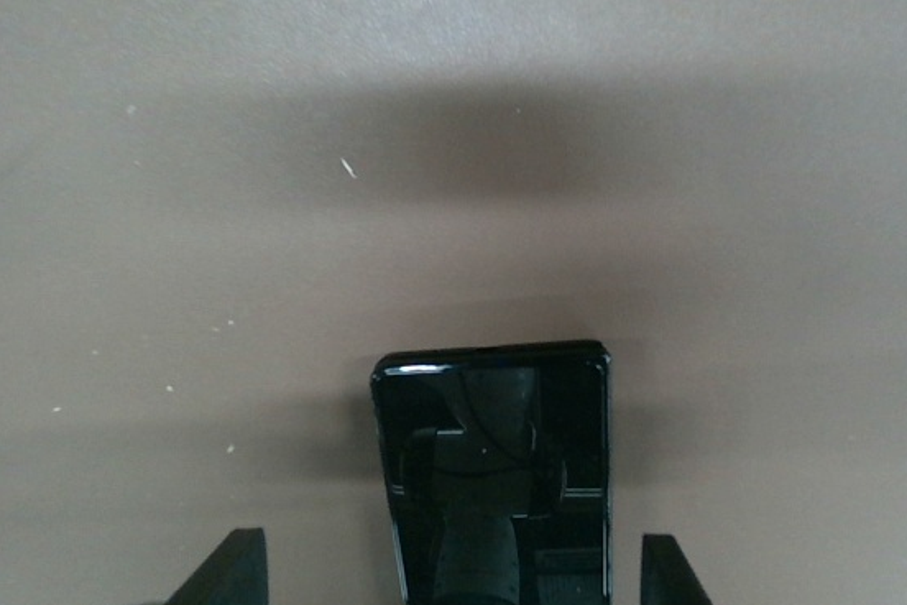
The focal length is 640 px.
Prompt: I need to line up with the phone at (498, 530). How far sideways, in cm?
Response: Right: 1.0 centimetres.

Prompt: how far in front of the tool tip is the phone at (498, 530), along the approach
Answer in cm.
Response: 4.1 centimetres.

